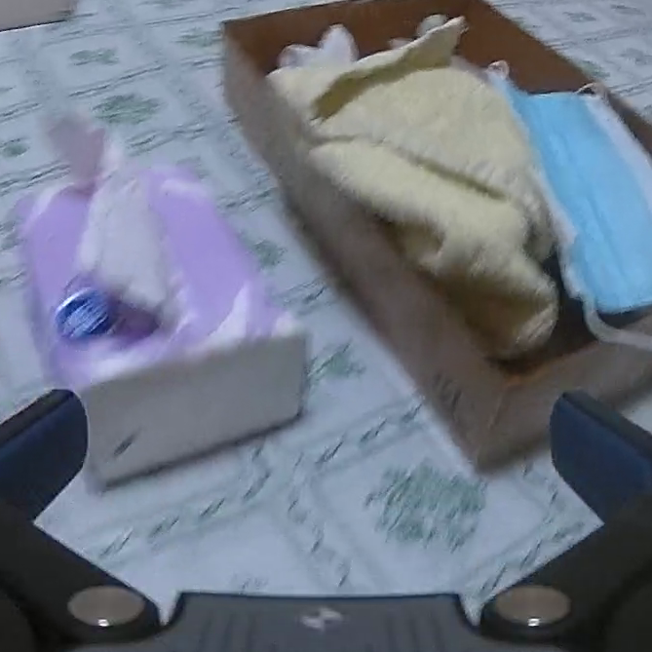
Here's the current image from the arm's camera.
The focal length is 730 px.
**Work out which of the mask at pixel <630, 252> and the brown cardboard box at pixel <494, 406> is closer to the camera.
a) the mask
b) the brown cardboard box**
b

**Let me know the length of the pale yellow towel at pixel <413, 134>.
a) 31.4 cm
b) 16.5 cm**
b

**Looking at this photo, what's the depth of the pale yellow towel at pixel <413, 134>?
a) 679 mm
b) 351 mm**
b

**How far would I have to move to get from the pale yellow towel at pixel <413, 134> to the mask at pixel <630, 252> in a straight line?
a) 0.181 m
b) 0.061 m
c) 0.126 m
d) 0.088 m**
c

